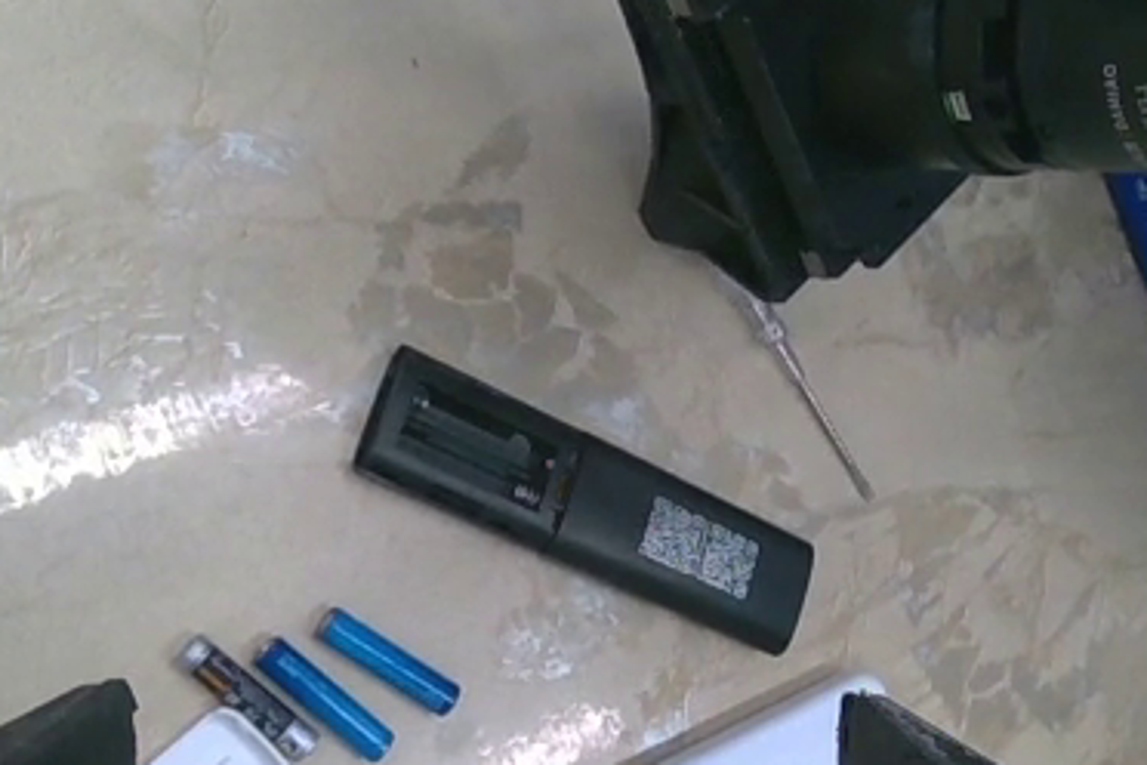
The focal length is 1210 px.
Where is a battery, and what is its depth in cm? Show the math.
Position in the image: (201, 661)
Edge pixels: (186, 645), (310, 752)
Size in pixels = √((310 - 186)² + (752 - 645)²) = 164 px
Physical size ≈ 4.3 cm
Distance from the camera = focal length · physical size / size in pixels = 1210 · 4.3 / 164 = 31.7 cm
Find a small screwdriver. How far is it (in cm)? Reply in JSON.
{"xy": [769, 331], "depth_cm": 40.9}
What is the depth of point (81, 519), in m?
0.304
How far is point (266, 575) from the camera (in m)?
0.324
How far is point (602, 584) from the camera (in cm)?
37.0
